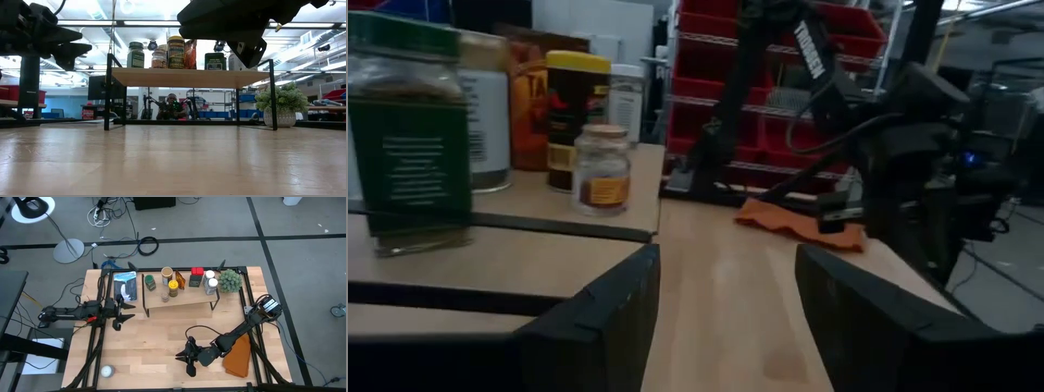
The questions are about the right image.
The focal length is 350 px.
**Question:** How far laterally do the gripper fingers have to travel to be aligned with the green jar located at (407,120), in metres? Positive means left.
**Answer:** 0.143

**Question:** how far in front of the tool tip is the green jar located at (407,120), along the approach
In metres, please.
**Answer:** 0.065

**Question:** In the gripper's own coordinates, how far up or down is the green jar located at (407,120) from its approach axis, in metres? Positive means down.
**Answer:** -0.035

